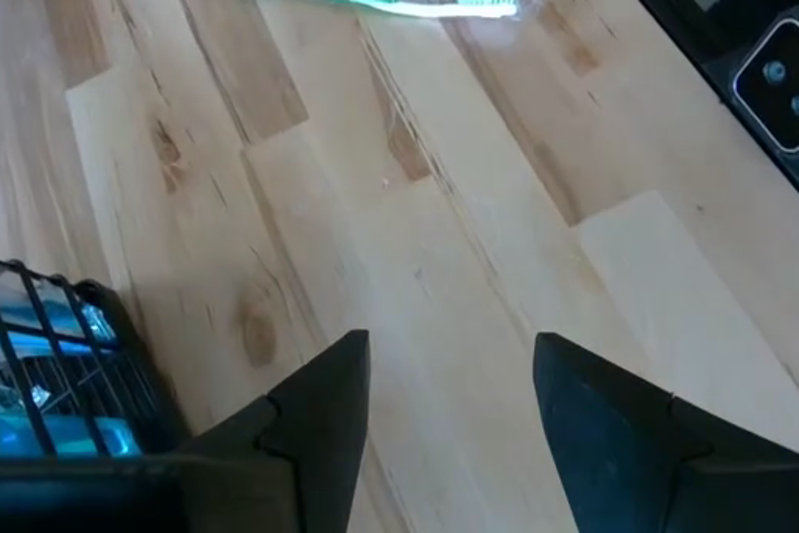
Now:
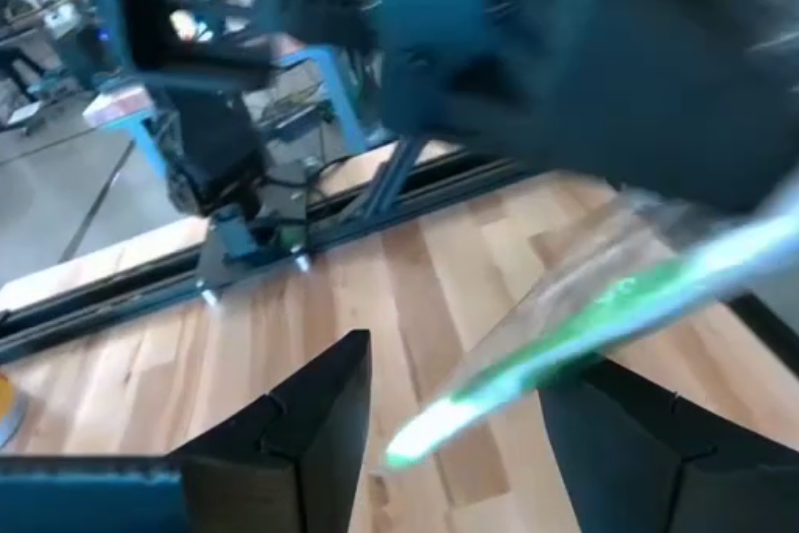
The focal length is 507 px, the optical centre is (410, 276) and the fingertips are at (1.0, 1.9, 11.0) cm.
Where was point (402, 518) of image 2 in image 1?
[195, 168]
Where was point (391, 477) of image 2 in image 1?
[176, 127]
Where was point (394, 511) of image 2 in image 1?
[185, 164]
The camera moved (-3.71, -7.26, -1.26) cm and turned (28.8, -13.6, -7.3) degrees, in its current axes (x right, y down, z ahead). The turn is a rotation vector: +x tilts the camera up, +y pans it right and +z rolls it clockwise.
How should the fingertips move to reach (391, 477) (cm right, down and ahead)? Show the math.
In image 1: (176, 127)
Lens distortion: small
Corrected for the turn = (176, 127) rotated by (-28.8, 13.6, 7.3) degrees = (318, 371)
Disparity in y = 371 − 477 = -106 px
Pixels from centre = 371 − 276 = 95 px
Depth = (focal length × move down − pixels from centre × move ahead) ÷ disparity = (507 × (-7.26) − 95 × (-1.26)) ÷ (-106) = (-3680.82 − (-119.7)) ÷ (-106) = -3561.12 ÷ (-106) = 33.6 cm
Right of the camera = (x − centre x) × depth ÷ focal length = (391 − 410) × 33.6 ÷ 507 = -1.3 cm
Down from the camera = (y − centre y) × depth ÷ focal length = (477 − 276) × 33.6 ÷ 507 = 13.3 cm
From the fingertips = (right, down, depth) − fingertips = (-1.3, 13.3, 33.6) − (1.0, 1.9, 11.0) = (-2.3, 11.4, 22.6) cm
Between the fingers? no
